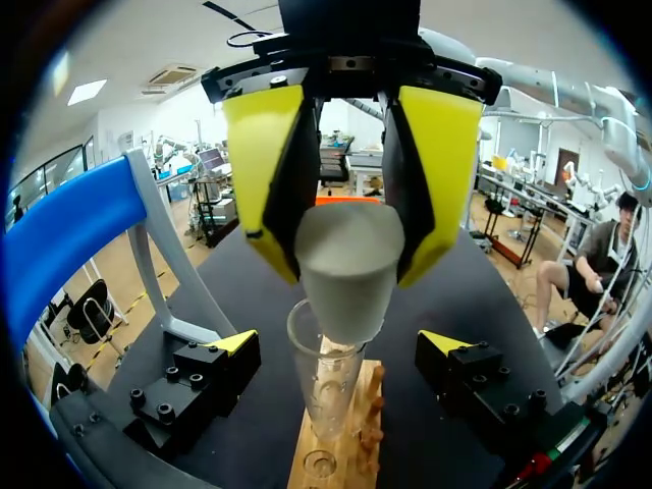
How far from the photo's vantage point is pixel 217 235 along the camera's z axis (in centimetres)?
213.1

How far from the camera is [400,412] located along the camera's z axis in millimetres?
188

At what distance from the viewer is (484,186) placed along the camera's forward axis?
391.3 centimetres

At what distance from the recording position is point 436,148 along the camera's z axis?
63mm

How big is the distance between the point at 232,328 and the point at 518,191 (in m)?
2.499

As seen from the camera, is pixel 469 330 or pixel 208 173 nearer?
pixel 469 330

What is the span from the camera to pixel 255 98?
0.063 metres

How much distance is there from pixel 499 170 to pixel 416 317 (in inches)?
165.14

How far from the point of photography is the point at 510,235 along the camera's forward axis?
7.823ft

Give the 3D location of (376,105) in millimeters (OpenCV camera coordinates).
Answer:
(905, -3386, 3991)

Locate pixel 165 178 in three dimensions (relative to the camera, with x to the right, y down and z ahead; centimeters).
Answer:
(-236.0, -105.3, 215.7)

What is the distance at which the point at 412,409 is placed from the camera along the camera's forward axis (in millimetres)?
190

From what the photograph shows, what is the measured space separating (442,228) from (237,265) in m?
0.436

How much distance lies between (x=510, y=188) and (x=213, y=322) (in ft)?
8.142

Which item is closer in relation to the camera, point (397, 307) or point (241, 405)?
point (241, 405)

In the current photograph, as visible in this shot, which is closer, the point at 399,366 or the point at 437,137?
the point at 437,137

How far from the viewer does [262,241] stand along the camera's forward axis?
76mm
